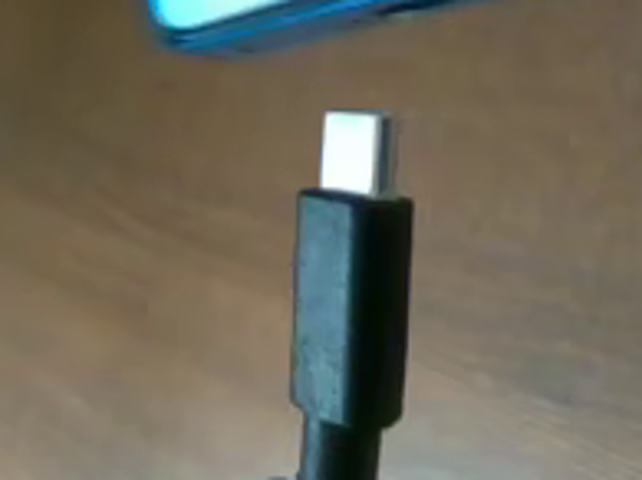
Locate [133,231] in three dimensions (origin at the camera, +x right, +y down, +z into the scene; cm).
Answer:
(-10.2, -0.6, 59.0)

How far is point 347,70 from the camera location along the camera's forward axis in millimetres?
481

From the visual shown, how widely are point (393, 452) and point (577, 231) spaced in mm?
116

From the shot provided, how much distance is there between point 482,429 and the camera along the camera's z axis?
15.55 inches

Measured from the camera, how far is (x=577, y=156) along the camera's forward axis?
0.38 metres

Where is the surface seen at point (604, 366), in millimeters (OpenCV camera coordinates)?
(95, 42, 361)

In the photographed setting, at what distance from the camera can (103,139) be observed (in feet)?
2.07

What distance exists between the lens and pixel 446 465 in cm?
40.4

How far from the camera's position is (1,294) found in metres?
0.69

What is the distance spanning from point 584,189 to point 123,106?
32.4cm

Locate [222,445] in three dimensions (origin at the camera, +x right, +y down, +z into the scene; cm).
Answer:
(-4.5, 9.3, 50.4)

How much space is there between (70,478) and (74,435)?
2.2 cm

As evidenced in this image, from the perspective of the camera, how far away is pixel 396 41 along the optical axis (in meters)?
0.46

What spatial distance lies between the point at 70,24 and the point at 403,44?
1.011 feet

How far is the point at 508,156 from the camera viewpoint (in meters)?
0.40

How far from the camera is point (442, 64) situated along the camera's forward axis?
437mm
